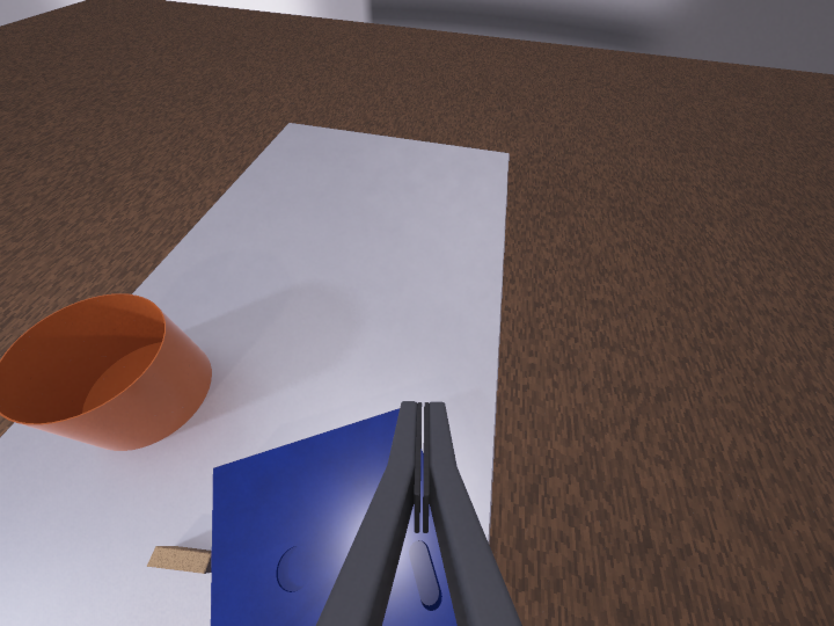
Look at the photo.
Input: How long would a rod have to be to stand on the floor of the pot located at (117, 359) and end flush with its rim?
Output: About 10.7 cm
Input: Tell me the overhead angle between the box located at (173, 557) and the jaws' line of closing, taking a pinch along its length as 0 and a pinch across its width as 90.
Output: About 4°
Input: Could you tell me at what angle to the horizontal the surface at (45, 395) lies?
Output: About 89°
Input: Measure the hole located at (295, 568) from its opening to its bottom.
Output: About 0.5 cm
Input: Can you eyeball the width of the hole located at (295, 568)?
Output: About 3.2 cm
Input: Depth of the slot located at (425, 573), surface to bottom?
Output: About 2.9 cm
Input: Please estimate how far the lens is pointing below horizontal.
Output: About 55°
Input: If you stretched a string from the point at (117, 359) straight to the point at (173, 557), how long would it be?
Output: About 28.6 cm
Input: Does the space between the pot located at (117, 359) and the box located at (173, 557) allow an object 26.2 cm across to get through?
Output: No
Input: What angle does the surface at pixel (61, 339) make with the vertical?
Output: About 1°
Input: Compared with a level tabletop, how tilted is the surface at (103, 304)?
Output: About 89°
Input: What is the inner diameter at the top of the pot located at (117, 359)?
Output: About 15.1 cm
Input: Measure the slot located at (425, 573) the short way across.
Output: About 1.9 cm
